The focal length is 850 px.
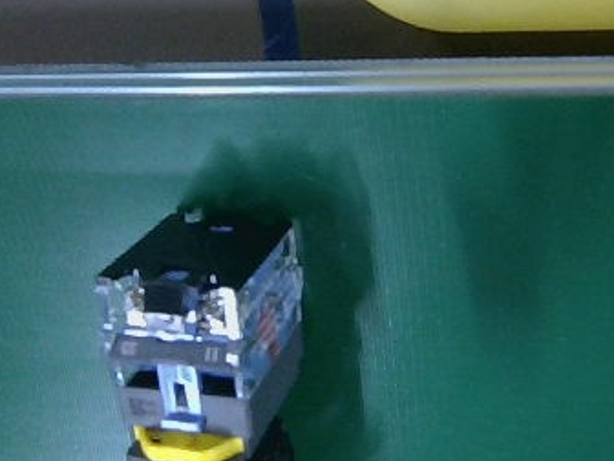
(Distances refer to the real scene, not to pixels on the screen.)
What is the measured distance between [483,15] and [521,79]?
0.035 m

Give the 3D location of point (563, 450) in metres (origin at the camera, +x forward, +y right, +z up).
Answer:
(0.184, 0.057, -0.049)

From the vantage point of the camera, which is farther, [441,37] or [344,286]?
[441,37]

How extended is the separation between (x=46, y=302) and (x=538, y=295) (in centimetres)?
11.6

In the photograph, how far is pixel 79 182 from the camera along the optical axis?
7.69 inches

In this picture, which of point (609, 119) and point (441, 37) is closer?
point (609, 119)

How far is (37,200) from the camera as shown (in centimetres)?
20.1

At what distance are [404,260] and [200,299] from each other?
0.043 metres

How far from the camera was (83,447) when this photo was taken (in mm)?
227

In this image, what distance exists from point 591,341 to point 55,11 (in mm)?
183

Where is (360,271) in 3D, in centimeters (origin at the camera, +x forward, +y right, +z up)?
(18.2, 1.2, -0.9)

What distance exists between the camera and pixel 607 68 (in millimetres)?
164

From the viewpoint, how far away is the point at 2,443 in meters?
0.235

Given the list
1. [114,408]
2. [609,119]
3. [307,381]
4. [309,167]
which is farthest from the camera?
[114,408]

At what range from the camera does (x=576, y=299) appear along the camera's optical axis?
0.169 meters

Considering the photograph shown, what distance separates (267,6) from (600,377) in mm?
136

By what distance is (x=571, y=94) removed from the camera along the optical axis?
0.154 meters

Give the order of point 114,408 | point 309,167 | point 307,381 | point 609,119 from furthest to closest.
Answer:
point 114,408 → point 307,381 → point 309,167 → point 609,119

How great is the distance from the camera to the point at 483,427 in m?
0.188

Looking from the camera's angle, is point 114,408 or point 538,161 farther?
point 114,408

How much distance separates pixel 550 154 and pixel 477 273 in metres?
0.030

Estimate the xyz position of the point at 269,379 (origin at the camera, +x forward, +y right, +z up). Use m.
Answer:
(0.178, -0.007, -0.031)

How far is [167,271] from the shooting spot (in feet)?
0.556
